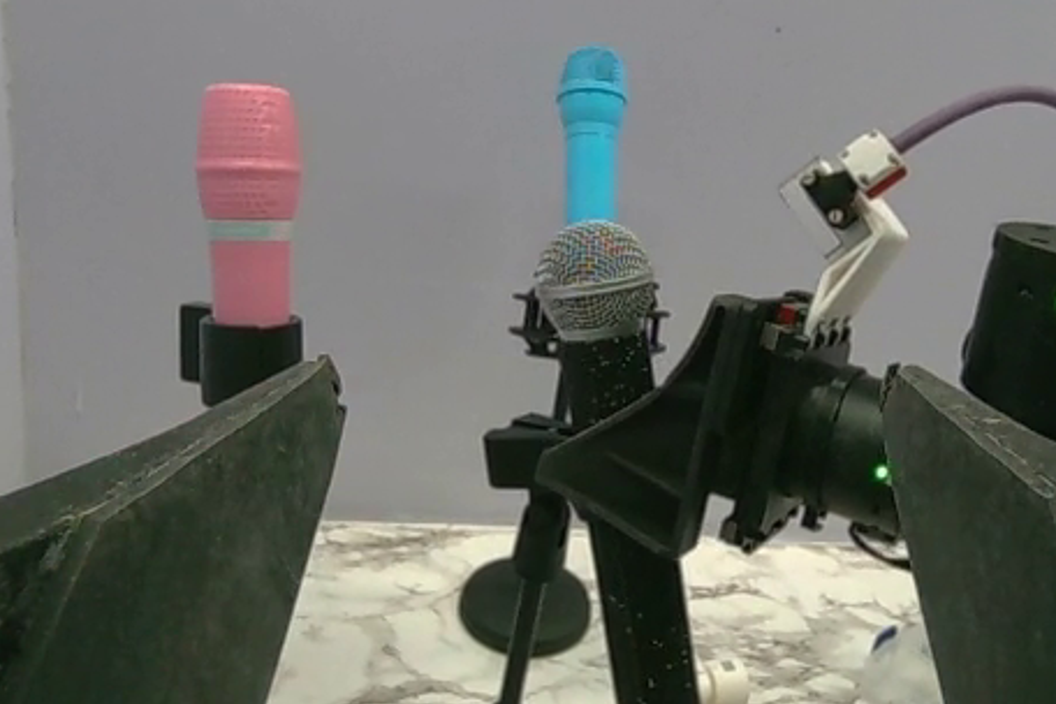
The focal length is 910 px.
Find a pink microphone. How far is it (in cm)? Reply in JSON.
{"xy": [248, 165], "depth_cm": 40.0}
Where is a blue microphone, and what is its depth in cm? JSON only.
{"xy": [591, 89], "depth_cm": 61.3}
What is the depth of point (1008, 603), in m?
0.100
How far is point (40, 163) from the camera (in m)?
0.677
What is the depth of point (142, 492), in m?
0.092
